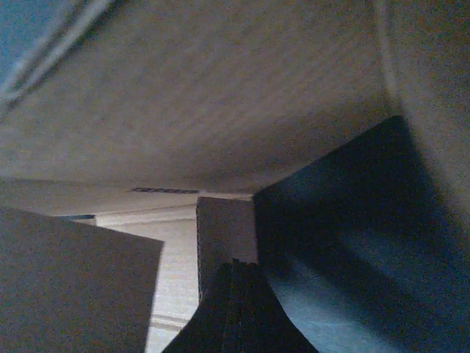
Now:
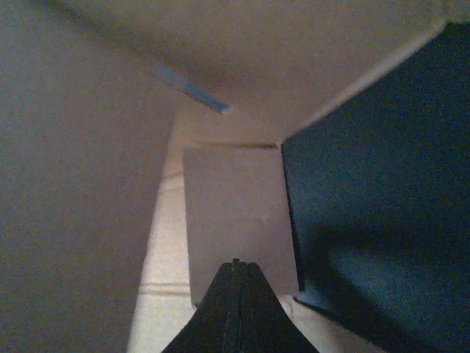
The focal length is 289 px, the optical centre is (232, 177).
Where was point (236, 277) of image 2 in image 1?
on the gripper
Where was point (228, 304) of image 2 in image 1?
on the gripper
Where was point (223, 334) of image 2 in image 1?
on the gripper
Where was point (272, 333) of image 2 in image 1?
on the gripper
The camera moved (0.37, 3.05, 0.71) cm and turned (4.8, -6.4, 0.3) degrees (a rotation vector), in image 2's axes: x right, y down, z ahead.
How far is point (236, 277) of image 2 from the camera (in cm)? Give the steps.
In image 1: it moves with the camera, so can't triangulate
Depth ≈ 8.2 cm
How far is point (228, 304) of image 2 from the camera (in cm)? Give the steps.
In image 1: it moves with the camera, so can't triangulate
Depth ≈ 6.9 cm
